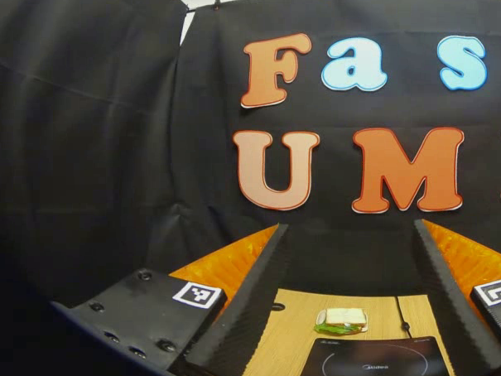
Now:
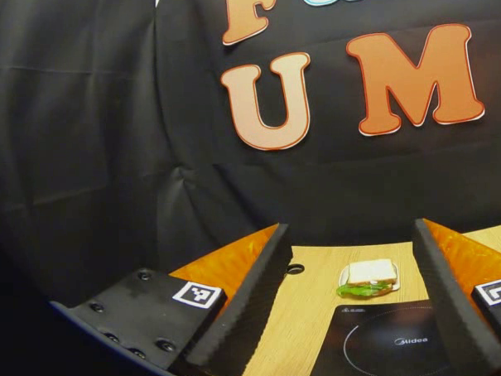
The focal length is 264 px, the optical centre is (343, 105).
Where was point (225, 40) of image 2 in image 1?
[243, 103]
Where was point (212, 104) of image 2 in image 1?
[218, 152]
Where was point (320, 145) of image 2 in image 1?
[314, 212]
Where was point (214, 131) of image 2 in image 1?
[216, 176]
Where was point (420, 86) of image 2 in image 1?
[411, 179]
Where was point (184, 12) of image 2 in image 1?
[206, 59]
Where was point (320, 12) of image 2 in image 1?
[335, 96]
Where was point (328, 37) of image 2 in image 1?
[338, 122]
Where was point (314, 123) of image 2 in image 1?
[313, 195]
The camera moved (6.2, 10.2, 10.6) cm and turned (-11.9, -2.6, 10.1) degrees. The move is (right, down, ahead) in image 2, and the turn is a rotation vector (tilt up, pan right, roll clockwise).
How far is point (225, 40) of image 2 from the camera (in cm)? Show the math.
In image 1: (243, 103)
Lens distortion: too large to triangulate
Estimated depth ≈ 80.0 cm
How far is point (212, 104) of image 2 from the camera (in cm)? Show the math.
In image 1: (218, 152)
Lens distortion: too large to triangulate
Estimated depth ≈ 79.7 cm
